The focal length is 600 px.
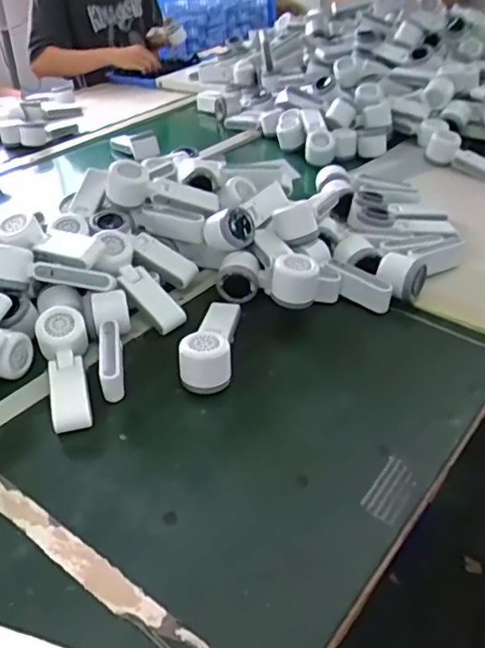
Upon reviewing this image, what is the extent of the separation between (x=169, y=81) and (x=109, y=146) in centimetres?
48.6

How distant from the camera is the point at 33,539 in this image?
53.1cm

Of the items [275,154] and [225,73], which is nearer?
[275,154]

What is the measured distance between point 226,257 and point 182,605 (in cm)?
49.1

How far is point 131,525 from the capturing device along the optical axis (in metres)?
0.546

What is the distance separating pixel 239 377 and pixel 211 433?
3.70 inches

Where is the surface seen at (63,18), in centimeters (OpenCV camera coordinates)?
(-55.6, -94.8, 183.3)

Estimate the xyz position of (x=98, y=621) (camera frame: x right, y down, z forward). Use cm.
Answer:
(-11.6, 23.8, 47.5)

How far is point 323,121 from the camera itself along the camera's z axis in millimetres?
1242

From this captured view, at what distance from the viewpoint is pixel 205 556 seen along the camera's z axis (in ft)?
1.700

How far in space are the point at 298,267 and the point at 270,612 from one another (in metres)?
0.411

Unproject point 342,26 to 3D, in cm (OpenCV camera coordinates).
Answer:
(26.7, -79.3, 159.4)

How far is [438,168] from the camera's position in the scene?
118.0 cm

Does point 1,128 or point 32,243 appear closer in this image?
point 32,243

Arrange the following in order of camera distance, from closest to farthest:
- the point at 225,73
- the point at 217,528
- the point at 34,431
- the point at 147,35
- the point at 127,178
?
the point at 217,528 < the point at 34,431 < the point at 127,178 < the point at 225,73 < the point at 147,35

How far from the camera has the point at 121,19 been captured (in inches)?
77.72

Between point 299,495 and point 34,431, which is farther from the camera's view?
point 34,431

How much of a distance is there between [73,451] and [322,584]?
0.290 meters

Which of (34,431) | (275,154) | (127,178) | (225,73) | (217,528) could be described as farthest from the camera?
(225,73)

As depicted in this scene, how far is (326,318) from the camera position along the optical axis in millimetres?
826

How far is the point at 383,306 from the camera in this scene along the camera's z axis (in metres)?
0.812

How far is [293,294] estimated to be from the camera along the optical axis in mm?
773

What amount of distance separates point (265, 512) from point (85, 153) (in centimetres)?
112.3
